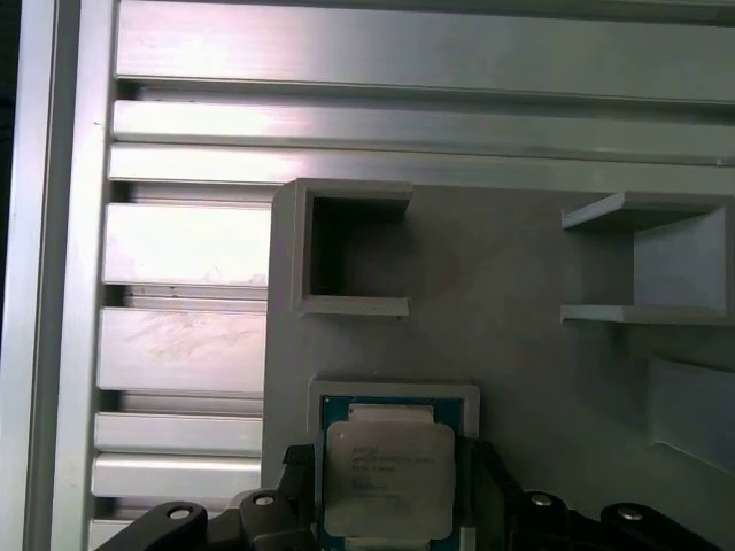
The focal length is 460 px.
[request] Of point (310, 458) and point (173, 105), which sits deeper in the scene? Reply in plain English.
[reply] My answer is point (173, 105).
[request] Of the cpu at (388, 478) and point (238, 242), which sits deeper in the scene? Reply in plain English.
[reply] My answer is point (238, 242).
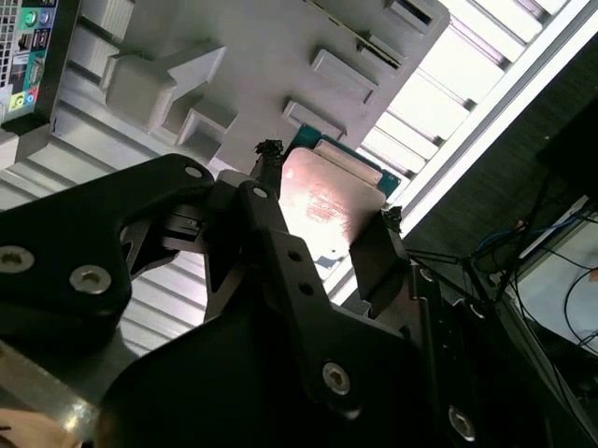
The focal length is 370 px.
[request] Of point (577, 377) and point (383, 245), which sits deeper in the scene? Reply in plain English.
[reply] My answer is point (577, 377).
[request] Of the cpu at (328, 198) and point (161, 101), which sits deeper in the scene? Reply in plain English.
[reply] My answer is point (161, 101).
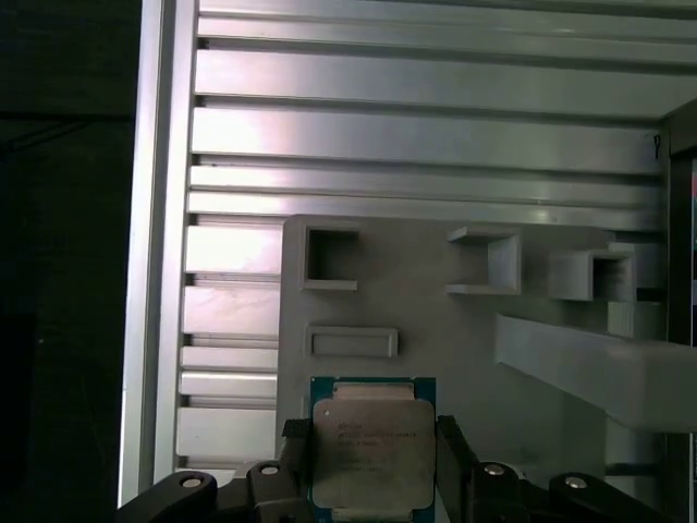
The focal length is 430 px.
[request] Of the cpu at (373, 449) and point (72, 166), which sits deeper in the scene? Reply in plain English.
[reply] My answer is point (72, 166).
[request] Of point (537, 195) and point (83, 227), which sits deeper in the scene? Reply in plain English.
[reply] My answer is point (83, 227).
